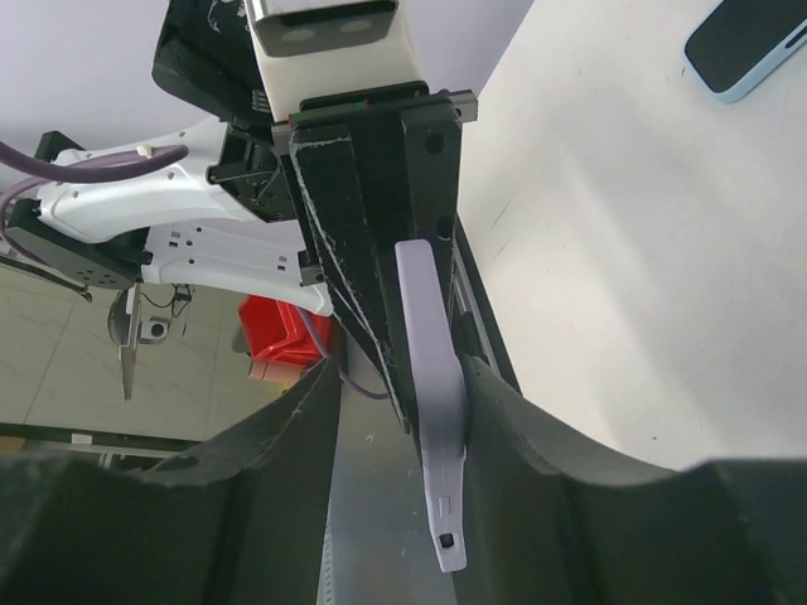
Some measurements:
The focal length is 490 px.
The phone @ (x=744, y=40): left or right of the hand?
right
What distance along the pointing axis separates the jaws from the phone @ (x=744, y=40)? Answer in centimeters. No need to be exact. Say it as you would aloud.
twenty-five centimetres
